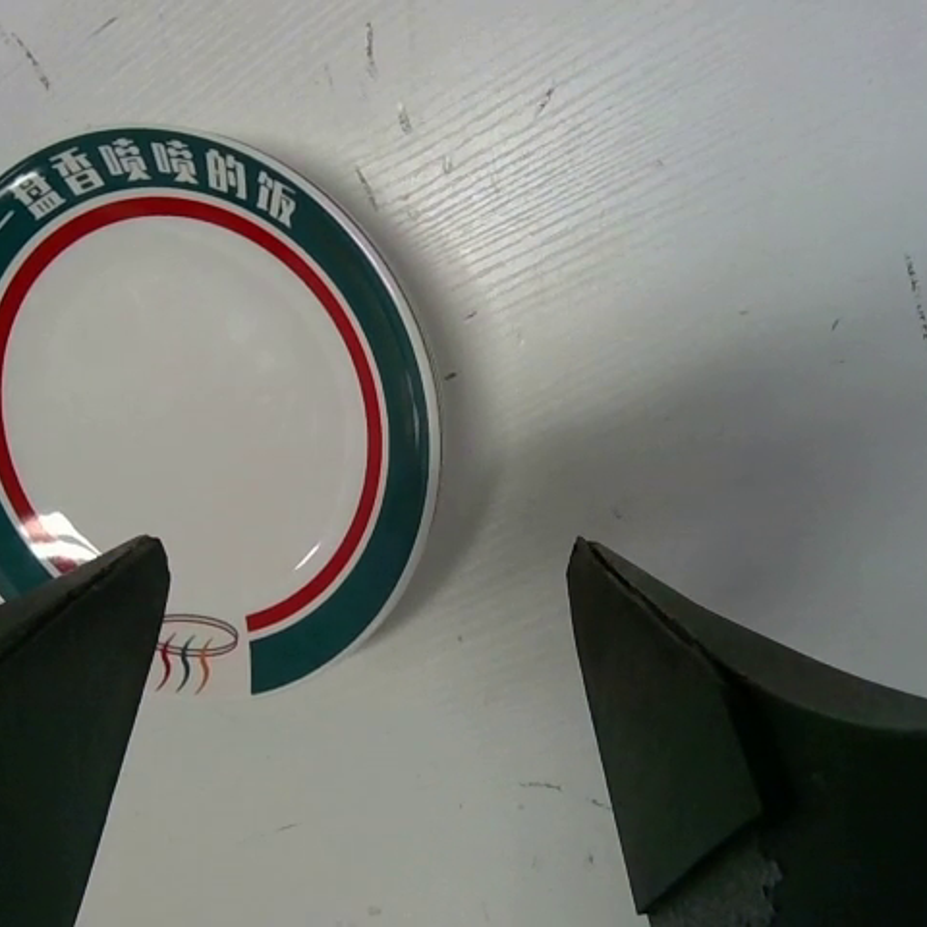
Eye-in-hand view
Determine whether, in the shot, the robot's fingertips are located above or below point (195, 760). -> above
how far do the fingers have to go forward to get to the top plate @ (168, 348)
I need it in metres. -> 0.123 metres
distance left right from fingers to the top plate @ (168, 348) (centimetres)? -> left: 7.6 centimetres
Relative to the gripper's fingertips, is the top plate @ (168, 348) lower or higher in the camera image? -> higher
